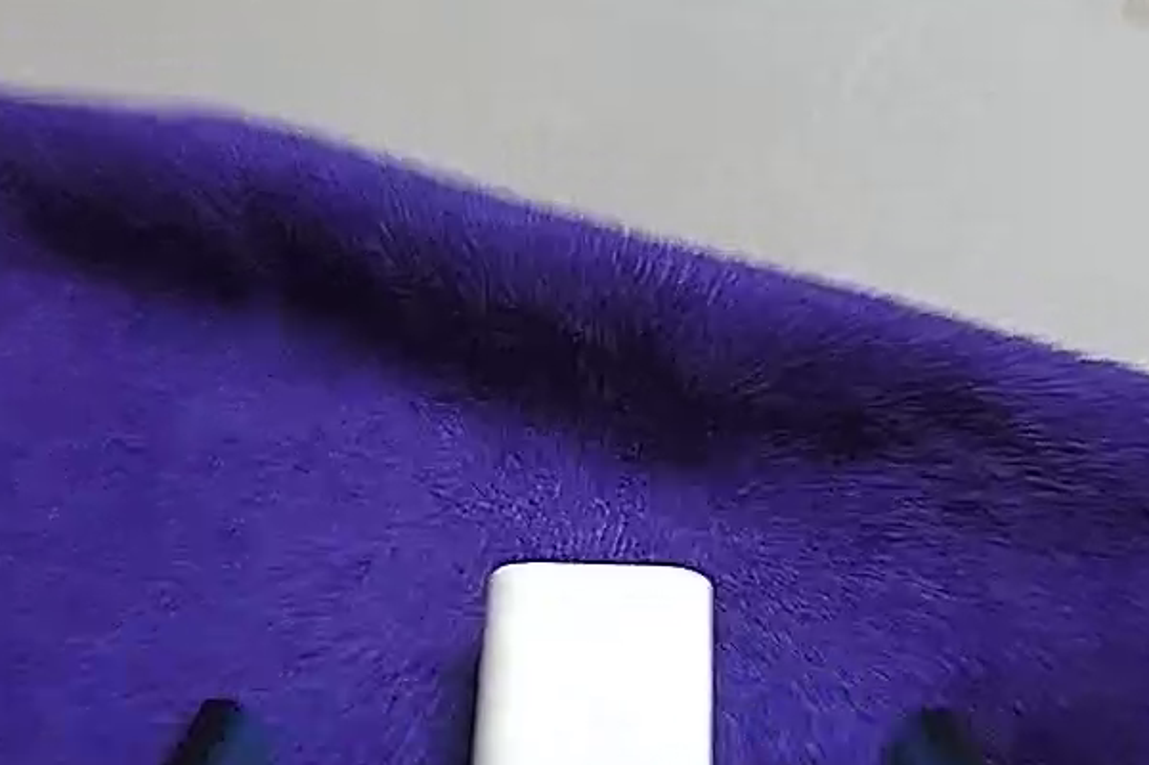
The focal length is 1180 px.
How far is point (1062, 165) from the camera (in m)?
0.210
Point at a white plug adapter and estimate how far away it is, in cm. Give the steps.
Pixel: (591, 653)
Edge pixels: (474, 755), (710, 763)
Size in pixels = √((710 - 474)² + (763 - 755)²) = 236 px
Real size ≈ 2.6 cm
Distance from the camera = focal length × real size / size in pixels = 1180 × 2.6 / 236 = 13.0 cm
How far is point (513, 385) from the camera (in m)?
0.167
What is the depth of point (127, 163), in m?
0.172
